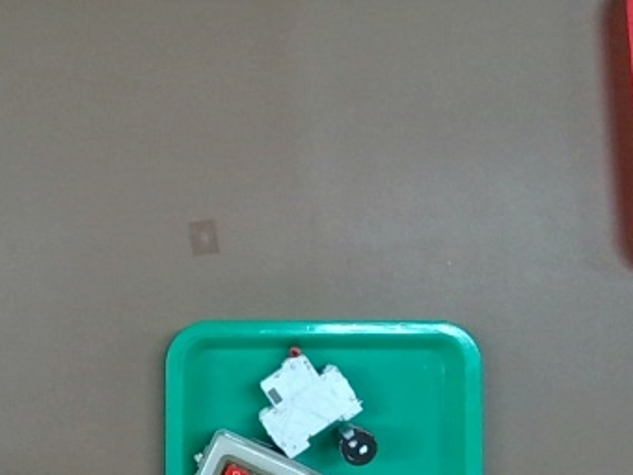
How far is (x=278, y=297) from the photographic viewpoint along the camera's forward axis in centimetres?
62.4

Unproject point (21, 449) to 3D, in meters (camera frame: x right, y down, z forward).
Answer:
(-0.253, 0.181, 0.578)

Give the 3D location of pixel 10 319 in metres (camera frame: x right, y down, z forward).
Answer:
(-0.264, 0.069, 0.591)

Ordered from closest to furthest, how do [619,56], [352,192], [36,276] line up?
[36,276] → [352,192] → [619,56]

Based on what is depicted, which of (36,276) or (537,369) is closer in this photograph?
(36,276)

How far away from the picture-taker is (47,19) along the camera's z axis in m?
0.628

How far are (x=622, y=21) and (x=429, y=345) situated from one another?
13.10 inches

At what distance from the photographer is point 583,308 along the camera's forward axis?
2.165 feet

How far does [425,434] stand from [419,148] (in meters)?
0.249

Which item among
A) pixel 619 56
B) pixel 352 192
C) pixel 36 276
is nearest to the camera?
pixel 36 276

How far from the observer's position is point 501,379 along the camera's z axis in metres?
0.642

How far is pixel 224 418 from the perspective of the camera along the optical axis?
600 mm

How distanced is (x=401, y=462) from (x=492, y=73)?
1.141 ft

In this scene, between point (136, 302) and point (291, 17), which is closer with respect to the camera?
point (136, 302)

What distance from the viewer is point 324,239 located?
63.6 cm

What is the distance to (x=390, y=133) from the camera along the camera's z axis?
656mm

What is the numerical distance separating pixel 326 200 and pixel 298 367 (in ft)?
0.492

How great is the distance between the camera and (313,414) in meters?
0.580

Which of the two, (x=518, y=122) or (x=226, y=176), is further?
(x=518, y=122)

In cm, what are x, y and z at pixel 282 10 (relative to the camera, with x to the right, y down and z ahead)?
(-3.2, -19.6, 65.7)

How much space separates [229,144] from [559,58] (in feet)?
0.978

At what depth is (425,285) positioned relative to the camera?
25.32 inches

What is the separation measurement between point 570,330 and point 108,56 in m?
0.467
